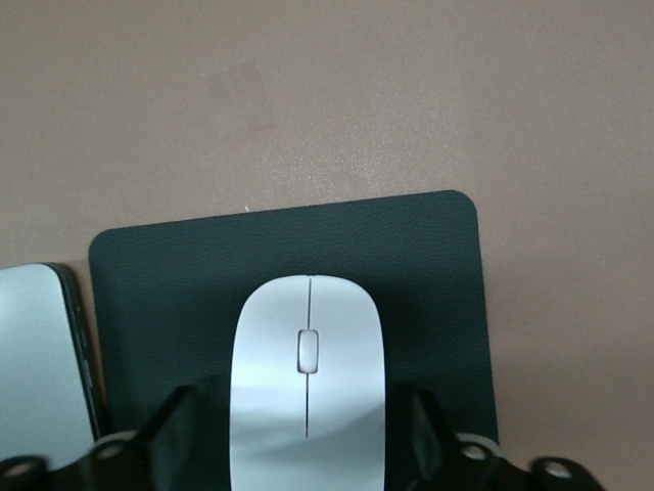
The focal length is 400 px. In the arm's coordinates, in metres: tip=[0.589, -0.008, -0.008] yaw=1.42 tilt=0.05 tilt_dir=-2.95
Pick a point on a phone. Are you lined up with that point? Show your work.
Phone: at (51, 419)
Where the gripper would land: (305, 399)
Offset right in the picture ≈ -0.099 m
Offset up in the picture ≈ -0.002 m
Picture right, in the arm's axes = (cos(yaw), sin(yaw)) = (cos(1.42), sin(1.42)) = (0.150, 0.989)
Picture up, in the arm's axes = (-sin(yaw), cos(yaw)) = (-0.989, 0.150)
Move = offset right × picture right + offset up × picture up = -0.099 × (0.150, 0.989) + (-0.002) × (-0.989, 0.150) = (-0.013, -0.098) m
Target = tip + move = (0.589, -0.008) + (-0.013, -0.098) = (0.576, -0.106) m
Distance to move = √((-0.013)² + (-0.098)²) = 0.099 m
Lined up (within 0.02 m)? 0.099 ≥ 0.02, so no
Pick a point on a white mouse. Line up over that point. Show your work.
White mouse: at (308, 396)
Where the gripper would land: (305, 399)
Offset right in the picture ≈ 0.003 m
Offset up in the picture ≈ 0.011 m
Picture right, in the arm's axes = (cos(yaw), sin(yaw)) = (cos(1.42), sin(1.42)) = (0.150, 0.989)
Picture up, in the arm's axes = (-sin(yaw), cos(yaw)) = (-0.989, 0.150)
Move = offset right × picture right + offset up × picture up = 0.003 × (0.150, 0.989) + 0.011 × (-0.989, 0.150) = (-0.010, 0.005) m
Target = tip + move = (0.589, -0.008) + (-0.010, 0.005) = (0.579, -0.003) m
Distance to move = √((-0.010)² + 0.005²) = 0.011 m
Lined up before moving (within 0.02 m)? 0.011 < 0.02, so yes
